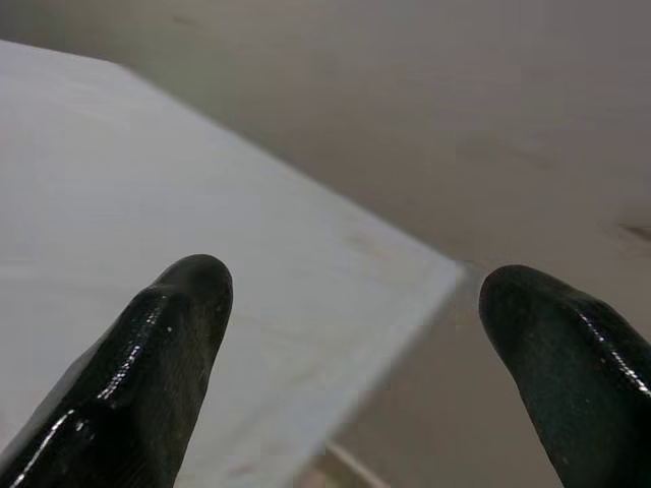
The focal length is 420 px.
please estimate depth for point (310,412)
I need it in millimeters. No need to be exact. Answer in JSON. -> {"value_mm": 258}
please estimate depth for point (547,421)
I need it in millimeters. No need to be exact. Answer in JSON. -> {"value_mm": 78}
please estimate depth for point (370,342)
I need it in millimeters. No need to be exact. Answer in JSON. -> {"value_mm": 349}
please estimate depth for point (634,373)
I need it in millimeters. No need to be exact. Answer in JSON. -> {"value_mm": 61}
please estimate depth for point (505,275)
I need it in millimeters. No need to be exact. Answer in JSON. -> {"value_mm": 93}
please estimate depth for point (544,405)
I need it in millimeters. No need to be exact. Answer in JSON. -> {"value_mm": 78}
